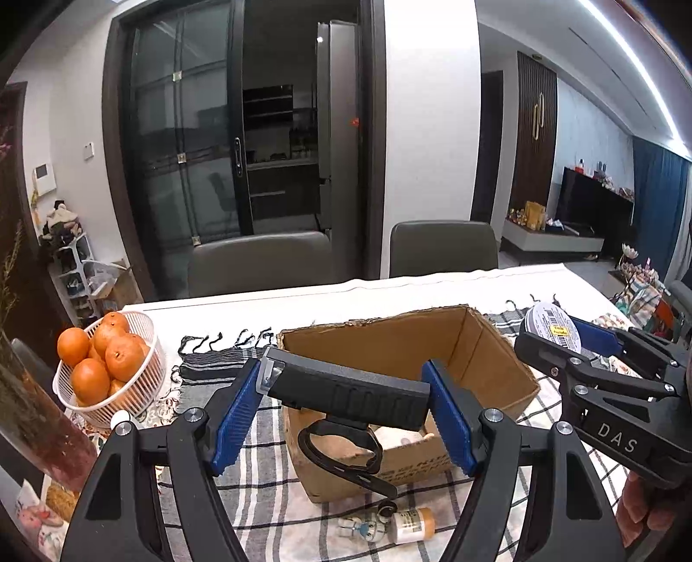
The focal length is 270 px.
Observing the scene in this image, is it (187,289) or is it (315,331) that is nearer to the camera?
(315,331)

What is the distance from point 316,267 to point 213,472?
57.8 centimetres

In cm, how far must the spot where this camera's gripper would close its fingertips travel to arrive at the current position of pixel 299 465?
9.2

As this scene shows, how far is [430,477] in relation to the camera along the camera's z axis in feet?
0.843

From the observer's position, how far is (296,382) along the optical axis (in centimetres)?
10.0

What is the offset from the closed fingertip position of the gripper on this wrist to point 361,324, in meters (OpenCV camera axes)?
(0.020, -0.003, 0.153)

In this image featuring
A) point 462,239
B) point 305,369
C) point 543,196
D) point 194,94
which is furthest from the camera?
point 543,196

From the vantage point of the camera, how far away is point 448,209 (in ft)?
4.765

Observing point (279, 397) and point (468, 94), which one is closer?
point (279, 397)

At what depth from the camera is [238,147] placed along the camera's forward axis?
3.750 ft

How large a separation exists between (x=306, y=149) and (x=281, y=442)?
132.84 inches

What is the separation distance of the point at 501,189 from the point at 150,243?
3249 mm

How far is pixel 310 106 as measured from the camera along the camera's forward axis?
2.621 metres

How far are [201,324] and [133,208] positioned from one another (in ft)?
4.326

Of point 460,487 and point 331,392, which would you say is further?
point 460,487

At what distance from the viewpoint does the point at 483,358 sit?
0.284 metres

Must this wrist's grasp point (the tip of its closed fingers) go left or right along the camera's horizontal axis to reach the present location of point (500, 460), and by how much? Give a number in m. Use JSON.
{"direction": "right", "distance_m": 0.041}

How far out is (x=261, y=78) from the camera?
2.275m

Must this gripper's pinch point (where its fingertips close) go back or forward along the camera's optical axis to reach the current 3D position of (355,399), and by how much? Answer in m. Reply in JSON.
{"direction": "back", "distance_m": 0.035}

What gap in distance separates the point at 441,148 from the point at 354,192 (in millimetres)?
590

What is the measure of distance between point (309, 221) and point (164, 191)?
196.1 centimetres

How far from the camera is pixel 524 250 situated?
2154 mm

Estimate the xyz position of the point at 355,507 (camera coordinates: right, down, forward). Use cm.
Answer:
(1.4, 24.3, 23.1)

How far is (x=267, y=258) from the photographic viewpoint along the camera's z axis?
0.607 metres

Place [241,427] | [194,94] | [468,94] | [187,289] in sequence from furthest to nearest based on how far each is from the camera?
[187,289] → [468,94] → [194,94] → [241,427]

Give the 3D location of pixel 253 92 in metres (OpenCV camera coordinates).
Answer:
(-1.071, -2.406, 2.366)

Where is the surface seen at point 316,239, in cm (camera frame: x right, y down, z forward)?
(-6.1, -12.6, 60.8)
